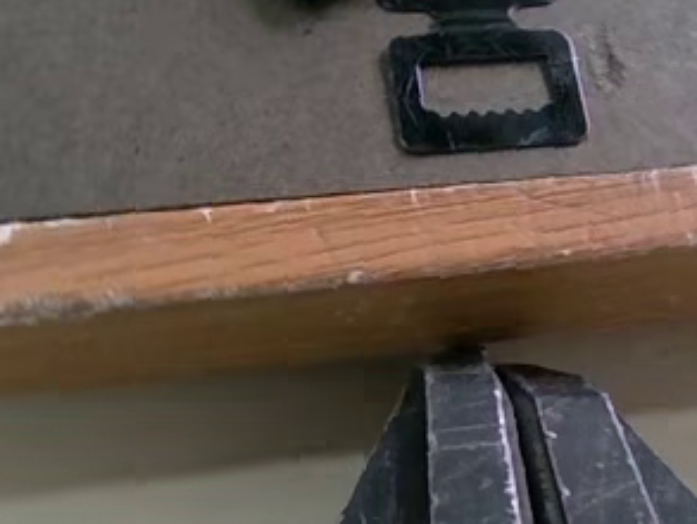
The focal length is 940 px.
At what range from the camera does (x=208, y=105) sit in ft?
0.347

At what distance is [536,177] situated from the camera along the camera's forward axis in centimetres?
10.4

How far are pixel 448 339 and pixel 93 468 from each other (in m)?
0.045

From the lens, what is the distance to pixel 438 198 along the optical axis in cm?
9.9

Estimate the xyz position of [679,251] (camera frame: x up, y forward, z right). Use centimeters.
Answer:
(0.1, 9.9, 3.6)

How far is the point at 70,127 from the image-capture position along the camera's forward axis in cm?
10.3

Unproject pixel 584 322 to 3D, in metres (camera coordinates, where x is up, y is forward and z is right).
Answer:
(-0.007, 0.112, 0.029)

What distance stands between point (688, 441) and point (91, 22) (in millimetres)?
88

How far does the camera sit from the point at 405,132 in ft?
0.344

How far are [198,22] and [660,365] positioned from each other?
0.230ft

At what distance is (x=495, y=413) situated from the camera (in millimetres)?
81

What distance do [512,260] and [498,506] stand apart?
3.4cm

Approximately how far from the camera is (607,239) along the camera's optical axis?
9.8 cm

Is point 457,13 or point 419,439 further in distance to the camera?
point 457,13

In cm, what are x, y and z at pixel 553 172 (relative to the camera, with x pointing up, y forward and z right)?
(1.0, 10.4, 2.3)

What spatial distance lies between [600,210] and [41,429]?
0.071 m

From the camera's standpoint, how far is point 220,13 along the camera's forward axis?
0.370 feet

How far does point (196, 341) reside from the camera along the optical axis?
3.97 inches

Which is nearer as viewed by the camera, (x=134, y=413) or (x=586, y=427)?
(x=586, y=427)

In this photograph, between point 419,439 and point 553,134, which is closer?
point 419,439

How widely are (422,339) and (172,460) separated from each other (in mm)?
34
